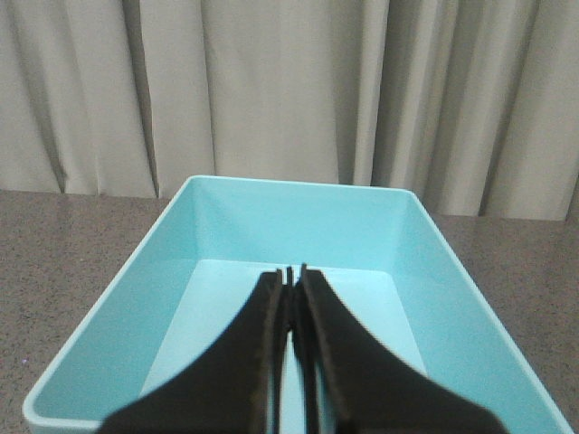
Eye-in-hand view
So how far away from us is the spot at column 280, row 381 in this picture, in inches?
3.9 in
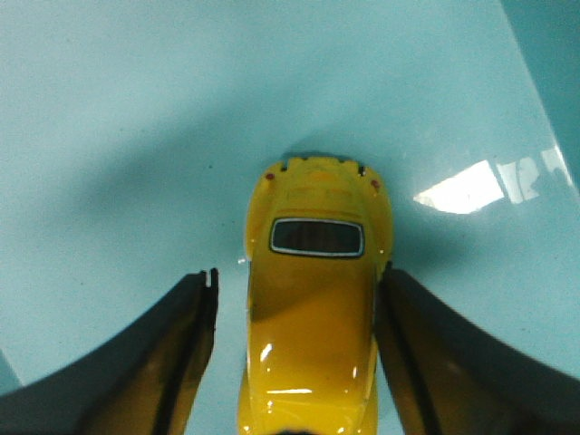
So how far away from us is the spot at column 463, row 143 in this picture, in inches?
5.8 in
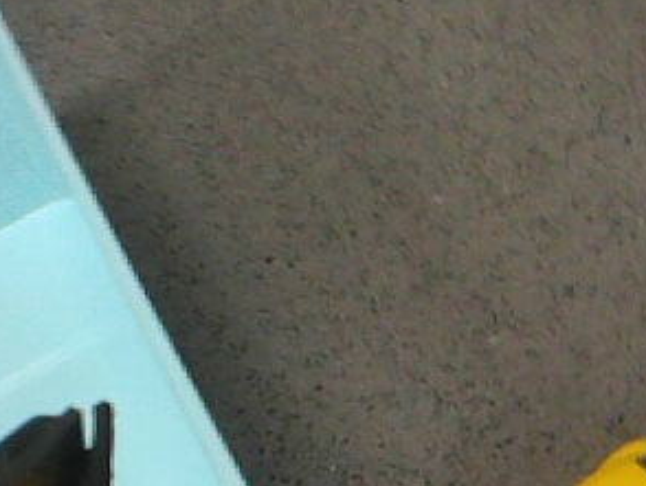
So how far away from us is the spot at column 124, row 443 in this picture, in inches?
13.7 in
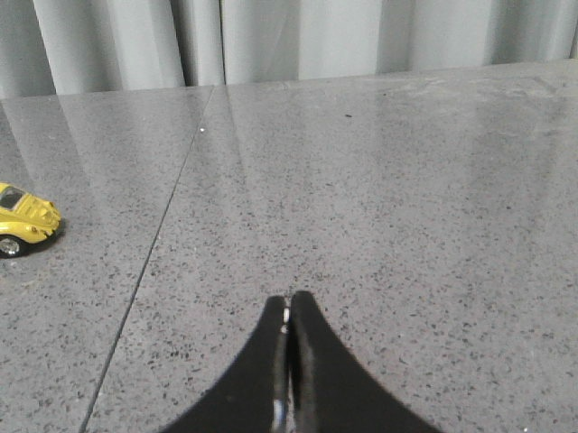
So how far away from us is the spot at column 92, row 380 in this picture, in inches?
7.7 in
